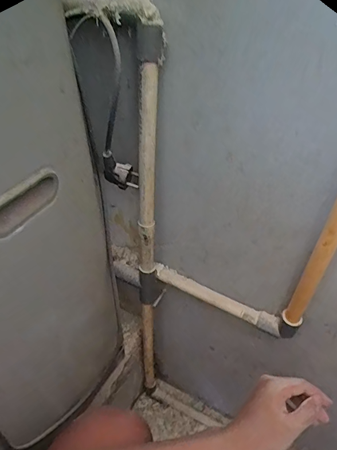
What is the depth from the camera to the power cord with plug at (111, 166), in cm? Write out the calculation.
Opposite edges: (102, 15), (122, 189)
Physical span across the view ≈ 21.0 cm
Apparent span = √((122 - 102)² + (189 - 15)²) = 175 px
Focal length ≈ 350 px
Distance from the camera = focal length × physical span / apparent span = 350 × 21.0 / 175 = 42.0 cm
